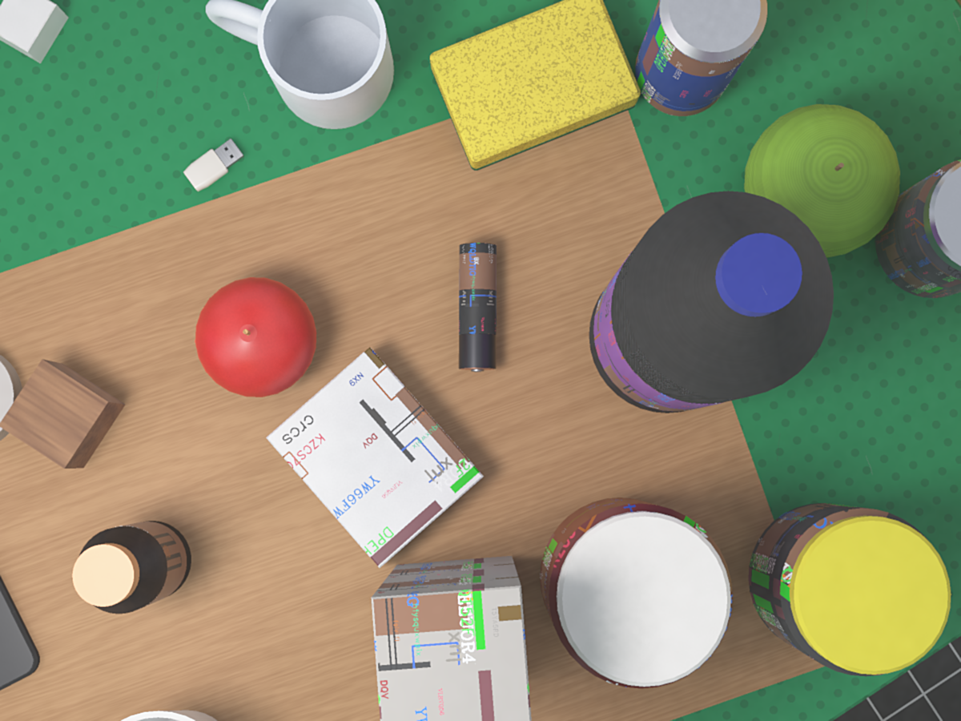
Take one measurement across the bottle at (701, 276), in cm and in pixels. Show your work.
Physical size: about 8.5 cm
Edge pixels: (683, 202), (732, 399)
Size in pixels = sqrt((732 - 683)^2 + (399 - 202)^2) = 203 px
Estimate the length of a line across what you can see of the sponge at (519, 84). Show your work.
Physical size: about 10.2 cm
Edge pixels: (449, 113), (621, 45)
Size in pixels = sqrt((621 - 449)^2 + (113 - 45)^2) = 185 px
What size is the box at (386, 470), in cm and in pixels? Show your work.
Physical size: about 9.4 cm
Edge pixels: (318, 392), (431, 521)
Size in pixels = sqrt((431 - 318)^2 + (521 - 392)^2) = 171 px
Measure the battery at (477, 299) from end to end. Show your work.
Physical size: about 7.1 cm
Edge pixels: (477, 243), (477, 371)
Size in pixels = 371 - 243 = 128 px
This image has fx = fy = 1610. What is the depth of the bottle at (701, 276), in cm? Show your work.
Depth = focal length * physical size / size in pixels = 1610 * 8.5 / 203 = 67.4 cm
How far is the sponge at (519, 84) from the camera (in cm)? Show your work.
Depth = focal length * physical size / size in pixels = 1610 * 10.2 / 185 = 88.8 cm
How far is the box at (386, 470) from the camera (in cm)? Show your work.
Depth = focal length * physical size / size in pixels = 1610 * 9.4 / 171 = 88.5 cm
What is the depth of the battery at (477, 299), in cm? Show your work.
Depth = focal length * physical size / size in pixels = 1610 * 7.1 / 128 = 89.3 cm
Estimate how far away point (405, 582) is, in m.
0.763
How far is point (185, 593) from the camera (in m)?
0.905
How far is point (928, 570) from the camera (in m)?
0.784
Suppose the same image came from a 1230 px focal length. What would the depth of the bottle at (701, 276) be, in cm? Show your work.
Depth = focal length * physical size / size in pixels = 1230 * 8.5 / 203 = 51.5 cm
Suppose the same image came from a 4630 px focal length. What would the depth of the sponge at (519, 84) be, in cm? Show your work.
Depth = focal length * physical size / size in pixels = 4630 * 10.2 / 185 = 255.3 cm
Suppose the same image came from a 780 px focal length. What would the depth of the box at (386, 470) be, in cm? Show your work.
Depth = focal length * physical size / size in pixels = 780 * 9.4 / 171 = 42.9 cm
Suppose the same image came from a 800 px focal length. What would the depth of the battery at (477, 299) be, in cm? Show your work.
Depth = focal length * physical size / size in pixels = 800 * 7.1 / 128 = 44.4 cm
